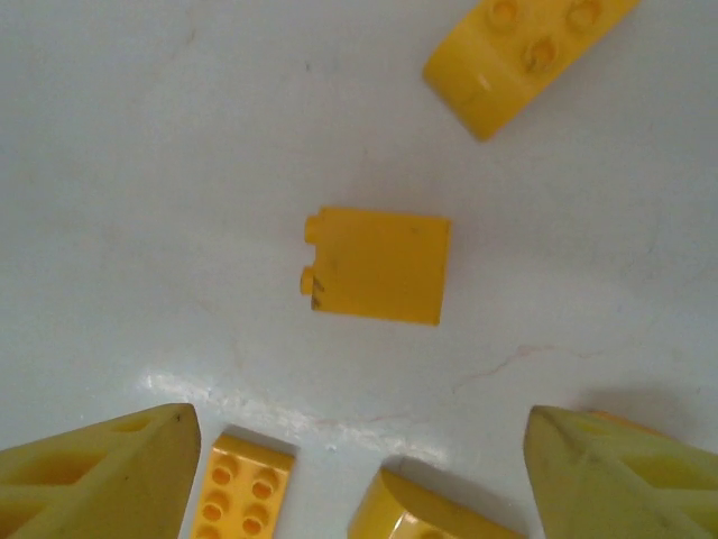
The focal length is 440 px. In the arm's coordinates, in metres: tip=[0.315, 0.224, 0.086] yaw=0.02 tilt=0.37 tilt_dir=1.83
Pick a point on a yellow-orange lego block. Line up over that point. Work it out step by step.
Yellow-orange lego block: pixel (248, 474)
Where the gripper would land: (379, 339)
Error right in the image ≈ -0.048 m
Error up in the image ≈ -0.051 m
Image right, in the arm's axes = (cos(yaw), sin(yaw)) = (cos(0.02), sin(0.02)) = (1.000, 0.020)
Image up, in the arm's axes = (-sin(yaw), cos(yaw)) = (-0.020, 1.000)
Move = error right · image right + error up · image up = -0.048 · (1.000, 0.020) + (-0.051) · (-0.020, 1.000) = (-0.047, -0.052) m
New position = tip + move = (0.315, 0.224) + (-0.047, -0.052) = (0.268, 0.172) m
Distance to move = √((-0.047)² + (-0.052)²) = 0.070 m
Lined up to begin with (within 0.02 m)? 0.070 ≥ 0.02, so no
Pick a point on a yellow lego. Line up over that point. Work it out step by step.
Yellow lego: pixel (379, 263)
Where the gripper would land: (379, 339)
Error right in the image ≈ 0.002 m
Error up in the image ≈ 0.032 m
Image right, in the arm's axes = (cos(yaw), sin(yaw)) = (cos(0.02), sin(0.02)) = (1.000, 0.020)
Image up, in the arm's axes = (-sin(yaw), cos(yaw)) = (-0.020, 1.000)
Move = error right · image right + error up · image up = 0.002 · (1.000, 0.020) + 0.032 · (-0.020, 1.000) = (0.001, 0.032) m
New position = tip + move = (0.315, 0.224) + (0.001, 0.032) = (0.316, 0.256) m
Distance to move = √(0.001² + 0.032²) = 0.032 m
Lined up to begin with (within 0.02 m)? 0.032 ≥ 0.02, so no
